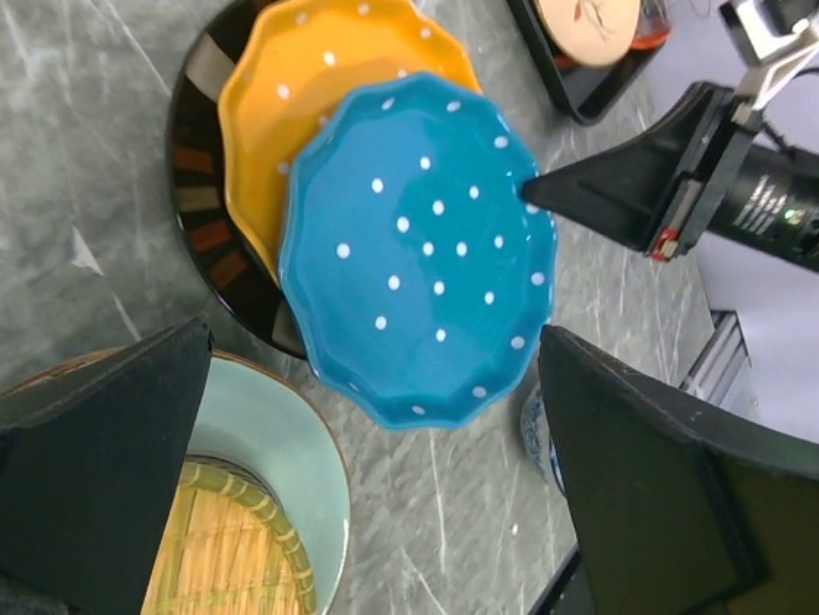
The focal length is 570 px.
(1) Give me the side offset to the dark brown plate at (x=227, y=262), measured from the fingertips. Answer in inches. No need to be exact.
Solution: left: 3
(2) Say the depth of the dark brown plate at (x=227, y=262). Answer in inches. No need to be exact. Leave out the unit.
Solution: 11
